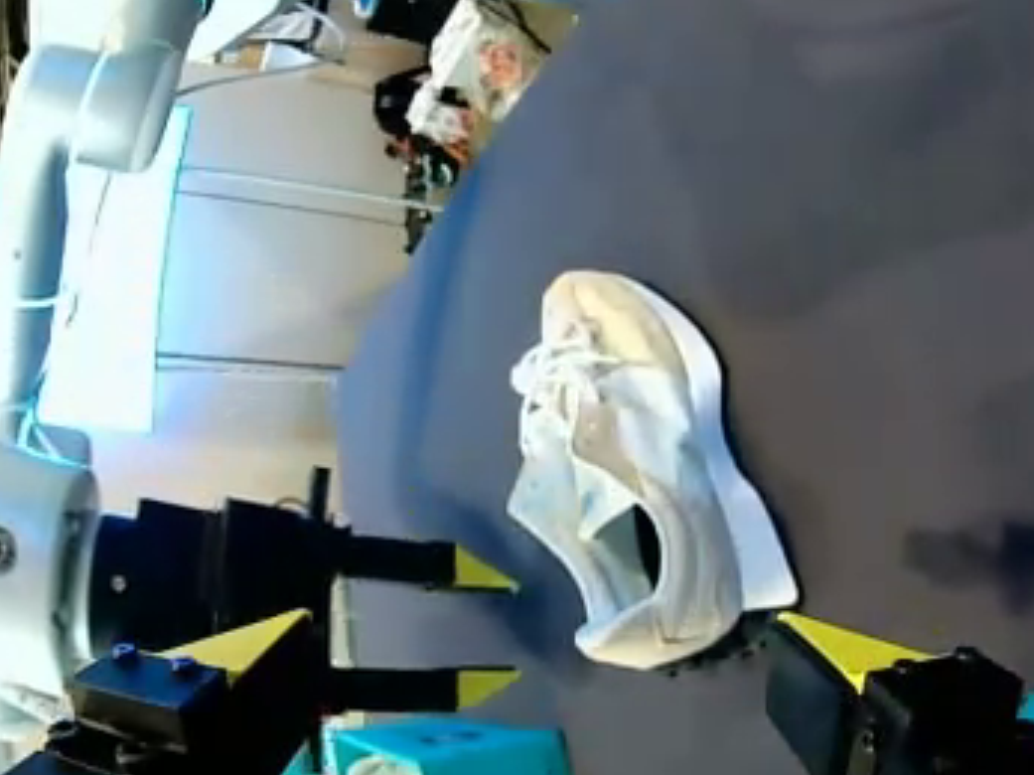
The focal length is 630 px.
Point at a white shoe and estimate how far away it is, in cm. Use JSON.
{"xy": [633, 493], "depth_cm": 32.3}
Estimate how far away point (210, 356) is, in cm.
217.3
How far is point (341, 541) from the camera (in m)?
0.266
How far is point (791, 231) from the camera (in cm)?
35.3
